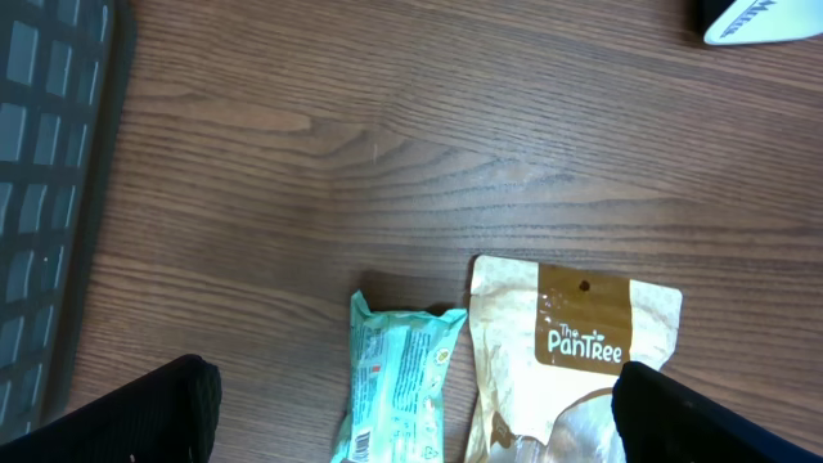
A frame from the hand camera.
Does the PanTree pouch @ (563, 322) appear on the right-hand side relative to the gripper? yes
Is the fingertip distance to the teal packet @ (401, 341) shorter than 10cm? no
Depth estimate for the PanTree pouch @ (563, 322), please. I need it in centimeters. Round it. Tell me briefly. Roughly 27cm.
